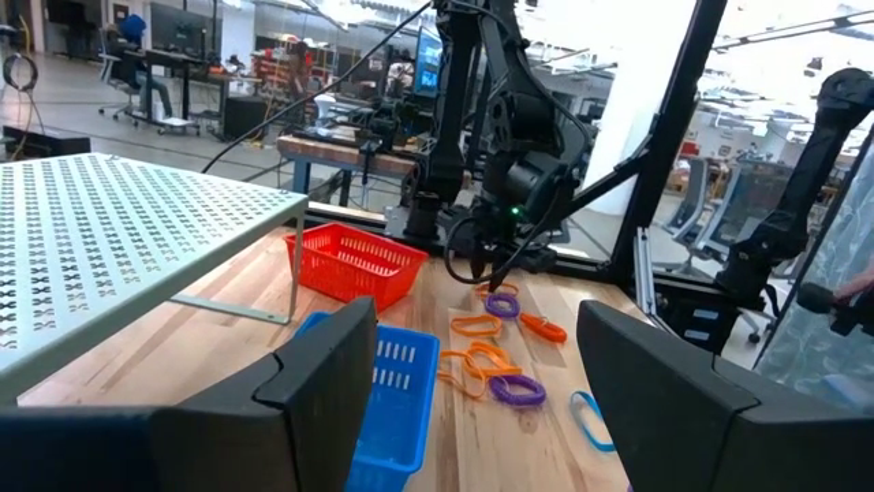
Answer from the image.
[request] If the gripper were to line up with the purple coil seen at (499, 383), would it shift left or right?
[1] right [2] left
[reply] 1
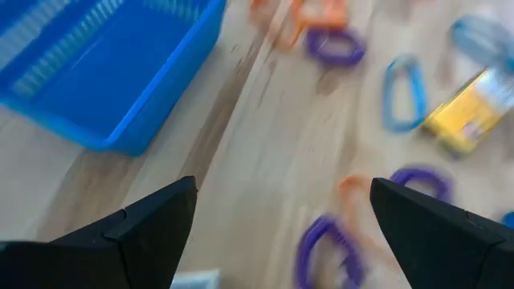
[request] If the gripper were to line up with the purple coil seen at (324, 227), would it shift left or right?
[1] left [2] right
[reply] 2
